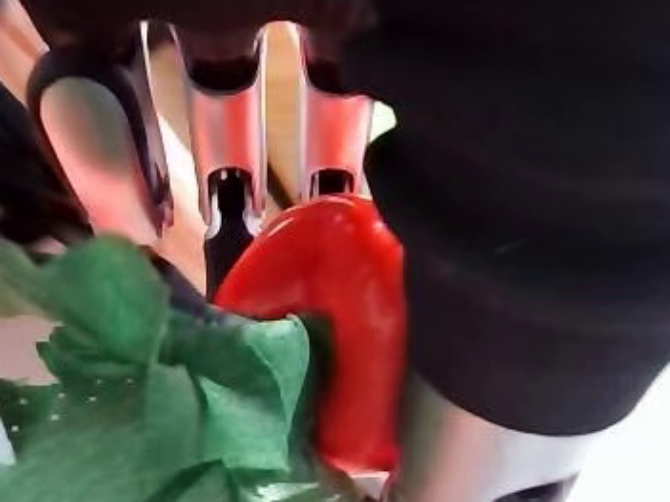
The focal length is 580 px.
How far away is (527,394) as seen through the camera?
3.00 inches

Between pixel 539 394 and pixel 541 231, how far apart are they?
24mm

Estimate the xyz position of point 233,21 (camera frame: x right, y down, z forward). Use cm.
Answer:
(-1.3, -2.8, 7.9)

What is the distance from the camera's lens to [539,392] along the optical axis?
0.248 ft

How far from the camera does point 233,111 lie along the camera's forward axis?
0.141 meters

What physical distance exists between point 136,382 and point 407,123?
6.4 cm

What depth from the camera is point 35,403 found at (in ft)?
0.318

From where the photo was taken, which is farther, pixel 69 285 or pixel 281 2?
pixel 69 285

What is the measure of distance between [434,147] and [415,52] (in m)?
0.010

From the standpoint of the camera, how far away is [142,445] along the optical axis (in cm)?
9.3

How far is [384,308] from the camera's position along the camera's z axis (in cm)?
9.8

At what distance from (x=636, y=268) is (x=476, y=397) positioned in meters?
0.027

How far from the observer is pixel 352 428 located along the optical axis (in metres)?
0.101

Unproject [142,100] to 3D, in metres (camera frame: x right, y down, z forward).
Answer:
(-0.036, -0.027, 0.112)

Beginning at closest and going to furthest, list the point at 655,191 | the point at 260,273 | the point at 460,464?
1. the point at 655,191
2. the point at 460,464
3. the point at 260,273

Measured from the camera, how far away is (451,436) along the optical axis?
0.084 metres

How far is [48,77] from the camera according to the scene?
4.07 inches

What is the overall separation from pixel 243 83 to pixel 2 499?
3.85 inches

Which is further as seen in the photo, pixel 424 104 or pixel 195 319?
pixel 195 319

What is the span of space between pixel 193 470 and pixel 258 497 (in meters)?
0.014

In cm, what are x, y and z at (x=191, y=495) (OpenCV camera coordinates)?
(-2.4, 4.2, 9.2)

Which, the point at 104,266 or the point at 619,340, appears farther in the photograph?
the point at 104,266

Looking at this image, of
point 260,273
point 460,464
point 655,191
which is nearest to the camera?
point 655,191
